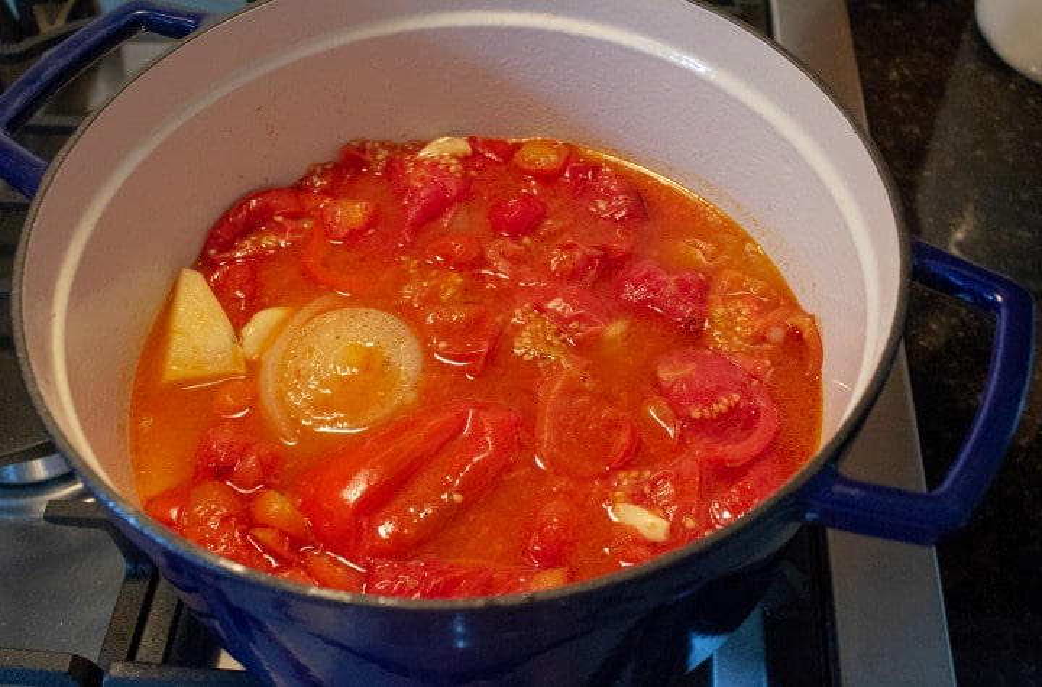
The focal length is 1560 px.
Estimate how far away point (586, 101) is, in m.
0.625
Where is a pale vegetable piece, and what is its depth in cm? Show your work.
Location: (337, 370)
Opposite edges: (261, 398), (418, 342)
Size in pixels = sqrt((418 - 261)^2 + (398 - 342)^2) = 167 px
Real size: about 5.9 cm
Depth = focal length * real size / size in pixels = 1560 * 5.9 / 167 = 55.1 cm
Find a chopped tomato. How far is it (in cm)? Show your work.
Location: (455, 579)
Opposite edges: (366, 579), (566, 579)
Size in pixels = 566 - 366 = 200 px
Real size: about 6.3 cm
Depth = focal length * real size / size in pixels = 1560 * 6.3 / 200 = 49.1 cm
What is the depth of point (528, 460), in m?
0.527
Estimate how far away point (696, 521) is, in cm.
51.1
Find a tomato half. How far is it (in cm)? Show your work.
Location: (718, 405)
Opposite edges: (664, 356), (764, 450)
Size in pixels = sqrt((764 - 664)^2 + (450 - 356)^2) = 137 px
Real size: about 4.8 cm
Depth = focal length * real size / size in pixels = 1560 * 4.8 / 137 = 54.7 cm
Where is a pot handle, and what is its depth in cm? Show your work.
Location: (980, 434)
Opposite edges: (884, 538), (1015, 284)
Size in pixels = sqrt((1015 - 884)^2 + (538 - 284)^2) = 286 px
Real size: about 8.0 cm
Depth = focal length * real size / size in pixels = 1560 * 8.0 / 286 = 43.6 cm
